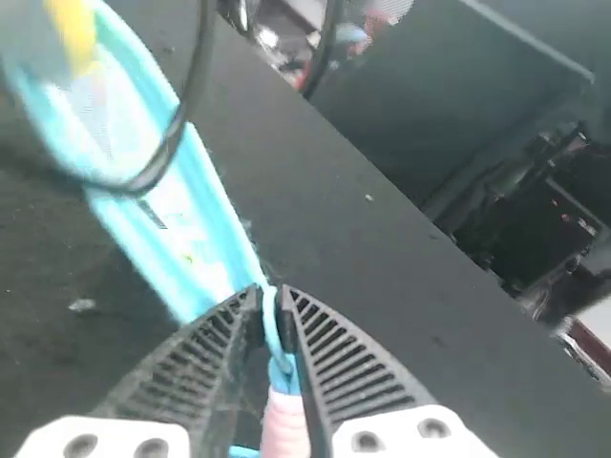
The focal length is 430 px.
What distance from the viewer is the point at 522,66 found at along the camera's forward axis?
578mm

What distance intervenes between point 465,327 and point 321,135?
26.5 centimetres

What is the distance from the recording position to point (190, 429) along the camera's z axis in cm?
7.8

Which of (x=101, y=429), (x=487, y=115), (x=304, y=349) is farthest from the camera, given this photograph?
(x=487, y=115)

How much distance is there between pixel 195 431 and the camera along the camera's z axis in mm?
78

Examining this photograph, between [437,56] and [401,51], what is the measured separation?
0.056 meters

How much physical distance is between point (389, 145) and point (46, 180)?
0.525 m

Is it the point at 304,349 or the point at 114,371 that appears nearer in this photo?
the point at 304,349

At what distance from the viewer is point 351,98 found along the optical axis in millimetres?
729

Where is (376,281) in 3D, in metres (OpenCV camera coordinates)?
(0.069, 0.052, 0.391)

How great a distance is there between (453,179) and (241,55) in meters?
0.375

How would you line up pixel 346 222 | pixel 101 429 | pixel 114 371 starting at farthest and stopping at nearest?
pixel 346 222 → pixel 114 371 → pixel 101 429

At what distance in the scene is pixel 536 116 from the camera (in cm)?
59.4

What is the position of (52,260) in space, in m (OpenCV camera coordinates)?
(-0.168, 0.024, 0.294)

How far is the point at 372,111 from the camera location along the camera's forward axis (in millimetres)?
712

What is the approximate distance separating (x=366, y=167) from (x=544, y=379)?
0.901 ft

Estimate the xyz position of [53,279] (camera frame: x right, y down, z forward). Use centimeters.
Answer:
(-16.1, 3.6, 28.6)

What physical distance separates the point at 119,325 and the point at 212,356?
209mm

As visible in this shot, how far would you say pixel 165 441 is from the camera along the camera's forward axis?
0.238 ft

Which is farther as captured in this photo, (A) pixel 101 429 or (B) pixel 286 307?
(B) pixel 286 307

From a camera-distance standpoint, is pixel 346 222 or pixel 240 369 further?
pixel 346 222

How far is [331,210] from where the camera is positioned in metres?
0.432

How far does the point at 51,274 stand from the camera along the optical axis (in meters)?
0.288
